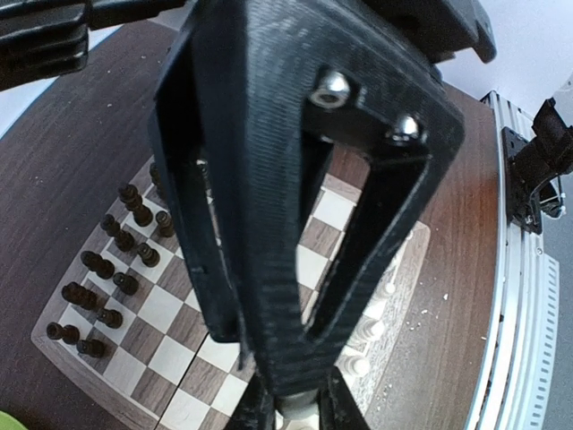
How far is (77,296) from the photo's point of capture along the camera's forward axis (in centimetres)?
18.7

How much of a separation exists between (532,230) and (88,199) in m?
0.561

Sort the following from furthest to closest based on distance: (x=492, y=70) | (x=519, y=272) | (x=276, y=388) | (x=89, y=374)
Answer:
(x=492, y=70)
(x=519, y=272)
(x=89, y=374)
(x=276, y=388)

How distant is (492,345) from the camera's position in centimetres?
26.5

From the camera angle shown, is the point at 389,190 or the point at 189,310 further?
the point at 189,310

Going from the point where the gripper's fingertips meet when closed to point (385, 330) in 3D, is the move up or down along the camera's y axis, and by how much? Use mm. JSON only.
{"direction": "down", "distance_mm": 38}

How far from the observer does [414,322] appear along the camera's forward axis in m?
0.269

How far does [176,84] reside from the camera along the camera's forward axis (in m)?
0.071

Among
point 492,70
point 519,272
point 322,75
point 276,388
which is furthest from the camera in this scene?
point 492,70

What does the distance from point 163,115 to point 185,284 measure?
0.183 meters

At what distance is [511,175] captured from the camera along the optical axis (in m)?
0.366

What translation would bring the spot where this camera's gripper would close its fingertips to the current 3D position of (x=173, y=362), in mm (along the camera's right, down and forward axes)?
(-95, 54, 111)

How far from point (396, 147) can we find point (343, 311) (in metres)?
0.039

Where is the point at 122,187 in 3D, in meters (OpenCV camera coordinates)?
(-0.133, -0.028, 0.207)

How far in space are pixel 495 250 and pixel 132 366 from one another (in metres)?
0.405

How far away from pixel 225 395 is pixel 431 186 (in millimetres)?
210

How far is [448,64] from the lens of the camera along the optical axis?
47.4cm

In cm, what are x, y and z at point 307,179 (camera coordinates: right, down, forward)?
(0.4, -1.5, 10.2)

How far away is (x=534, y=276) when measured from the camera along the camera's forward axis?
1.009ft

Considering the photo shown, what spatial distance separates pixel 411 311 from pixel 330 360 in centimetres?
23.6

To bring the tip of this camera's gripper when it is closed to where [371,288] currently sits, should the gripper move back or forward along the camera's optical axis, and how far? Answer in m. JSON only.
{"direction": "back", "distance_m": 0.024}

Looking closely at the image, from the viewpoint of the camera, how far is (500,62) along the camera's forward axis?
0.427 meters

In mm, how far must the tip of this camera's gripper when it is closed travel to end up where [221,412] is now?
146

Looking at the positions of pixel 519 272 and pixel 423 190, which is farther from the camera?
pixel 519 272

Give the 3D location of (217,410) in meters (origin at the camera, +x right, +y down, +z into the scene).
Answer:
(-0.058, 0.141, 0.193)

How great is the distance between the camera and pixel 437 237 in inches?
12.31

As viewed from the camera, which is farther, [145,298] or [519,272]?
[519,272]
